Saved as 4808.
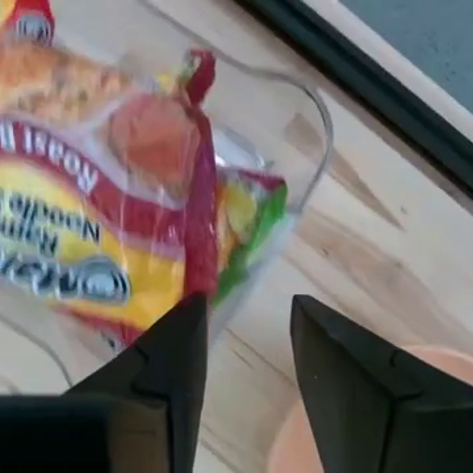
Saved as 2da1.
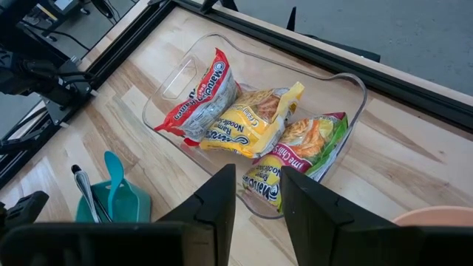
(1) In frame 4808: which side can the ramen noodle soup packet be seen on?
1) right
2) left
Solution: 2)
